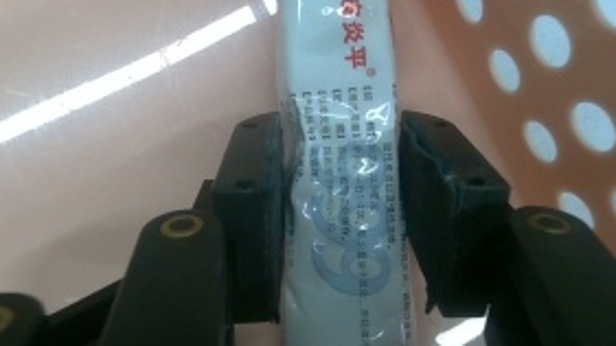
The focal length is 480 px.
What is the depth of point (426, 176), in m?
0.087
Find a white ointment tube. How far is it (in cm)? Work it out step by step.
Location: (340, 86)
Opposite edges: (288, 184), (400, 183)
Size in pixels = sqrt((400 - 288)^2 + (184 - 183)^2) = 112 px
Real size ≈ 2.3 cm
Depth = focal length * real size / size in pixels = 480 * 2.3 / 112 = 9.9 cm
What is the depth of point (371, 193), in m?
0.095
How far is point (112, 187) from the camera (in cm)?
10.6
